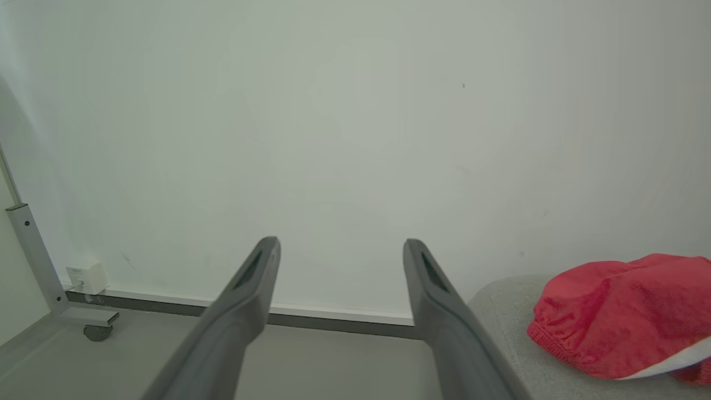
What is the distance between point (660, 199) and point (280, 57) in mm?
772

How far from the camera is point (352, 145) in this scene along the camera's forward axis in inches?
25.92

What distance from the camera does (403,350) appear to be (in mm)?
747

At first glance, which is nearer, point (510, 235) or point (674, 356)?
point (674, 356)

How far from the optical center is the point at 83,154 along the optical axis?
0.772 m

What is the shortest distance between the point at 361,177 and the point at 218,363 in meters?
0.617

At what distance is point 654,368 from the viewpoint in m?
0.238

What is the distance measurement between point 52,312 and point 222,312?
1074 millimetres

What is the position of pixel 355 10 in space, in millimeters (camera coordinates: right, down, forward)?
(0, -333, 582)

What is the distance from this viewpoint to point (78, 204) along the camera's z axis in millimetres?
826

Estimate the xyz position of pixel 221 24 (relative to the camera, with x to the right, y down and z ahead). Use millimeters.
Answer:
(-260, -339, 625)

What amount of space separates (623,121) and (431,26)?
37.8 cm

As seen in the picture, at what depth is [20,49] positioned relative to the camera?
2.328 ft

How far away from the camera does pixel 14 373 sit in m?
0.673

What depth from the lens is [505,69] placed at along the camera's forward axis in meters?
0.573

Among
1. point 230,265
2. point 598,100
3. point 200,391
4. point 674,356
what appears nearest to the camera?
point 200,391

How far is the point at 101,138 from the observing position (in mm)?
748

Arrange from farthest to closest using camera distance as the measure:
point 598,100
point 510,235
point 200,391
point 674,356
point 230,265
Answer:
point 230,265 → point 510,235 → point 598,100 → point 674,356 → point 200,391

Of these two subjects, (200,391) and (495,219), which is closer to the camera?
(200,391)

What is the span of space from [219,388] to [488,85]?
0.634 metres

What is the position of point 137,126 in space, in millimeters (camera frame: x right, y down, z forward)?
(-504, -171, 723)

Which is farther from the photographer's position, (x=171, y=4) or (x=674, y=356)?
(x=171, y=4)

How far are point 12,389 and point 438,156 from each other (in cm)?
109.4
